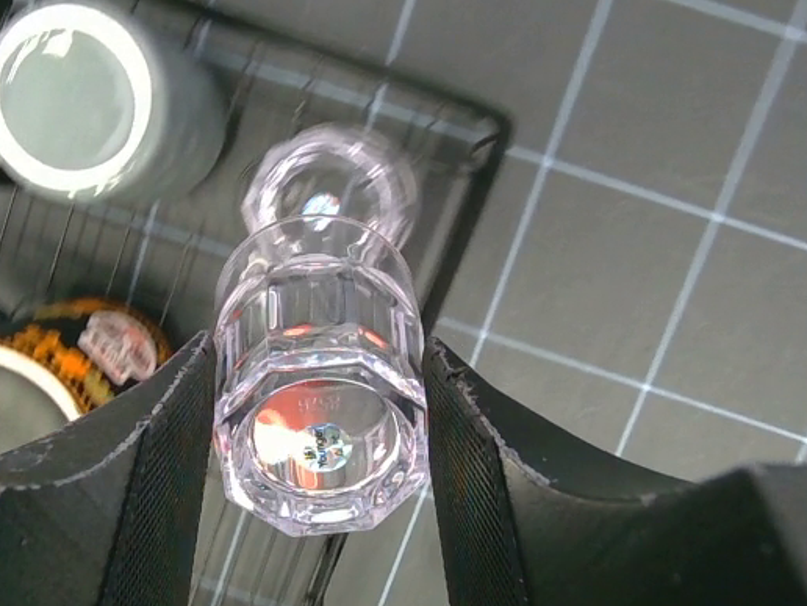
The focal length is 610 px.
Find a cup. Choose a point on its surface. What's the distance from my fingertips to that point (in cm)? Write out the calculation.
Where the fingertips would meet: at (320, 346), depth ≈ 14.9 cm
Cup: at (321, 409), depth ≈ 13.0 cm
Forward = object depth - fingertip depth = 13.0 - 14.9 = -1.9 cm
Right of the fingertips ≈ 0.0 cm
Down from the fingertips ≈ 1.1 cm
Distance = √(forward² + right² + down²) = √((-1.9)² + 0.0² + 1.1²) = 2.2 cm
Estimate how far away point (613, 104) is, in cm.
34.9
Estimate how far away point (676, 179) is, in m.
0.353
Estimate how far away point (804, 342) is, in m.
0.361
